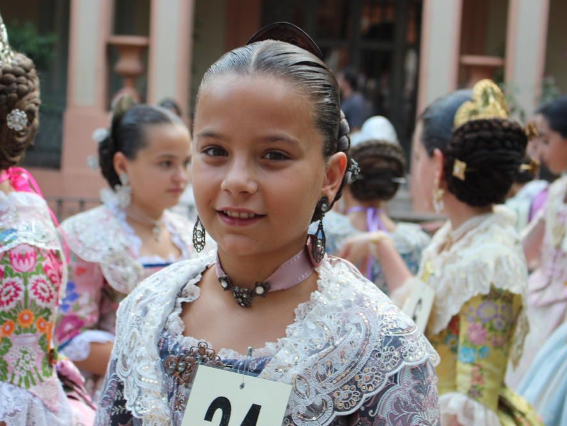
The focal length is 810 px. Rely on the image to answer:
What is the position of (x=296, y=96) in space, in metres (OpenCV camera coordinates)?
(0.03, -0.23, 1.65)

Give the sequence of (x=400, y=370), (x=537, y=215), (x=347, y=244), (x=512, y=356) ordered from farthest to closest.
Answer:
(x=537, y=215) > (x=347, y=244) > (x=512, y=356) > (x=400, y=370)

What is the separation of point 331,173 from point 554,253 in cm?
343

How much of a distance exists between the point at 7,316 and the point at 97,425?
50 centimetres

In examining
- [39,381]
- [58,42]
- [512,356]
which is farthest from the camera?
[58,42]

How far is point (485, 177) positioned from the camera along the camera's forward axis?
9.60ft

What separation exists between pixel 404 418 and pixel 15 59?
1585mm

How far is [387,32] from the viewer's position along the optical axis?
13187 millimetres

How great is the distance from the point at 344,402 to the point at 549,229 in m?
3.51

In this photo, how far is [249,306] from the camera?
1.79 m

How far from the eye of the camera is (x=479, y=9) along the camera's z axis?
41.4 ft

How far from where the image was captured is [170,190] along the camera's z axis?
11.6 ft

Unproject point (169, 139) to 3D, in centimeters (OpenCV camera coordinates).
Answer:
(-50, -32, 356)

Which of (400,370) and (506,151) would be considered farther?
(506,151)

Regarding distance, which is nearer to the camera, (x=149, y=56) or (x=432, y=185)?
(x=432, y=185)

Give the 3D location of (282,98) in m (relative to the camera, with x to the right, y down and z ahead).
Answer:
(0.00, -0.23, 1.63)

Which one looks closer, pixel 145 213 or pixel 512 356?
pixel 512 356

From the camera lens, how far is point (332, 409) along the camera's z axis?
1.63 metres

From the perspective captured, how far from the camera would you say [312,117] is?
1676mm

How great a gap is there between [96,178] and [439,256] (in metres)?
8.14

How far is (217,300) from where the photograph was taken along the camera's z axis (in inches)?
72.3

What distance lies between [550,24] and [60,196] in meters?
7.66

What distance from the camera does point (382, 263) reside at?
3.46 meters
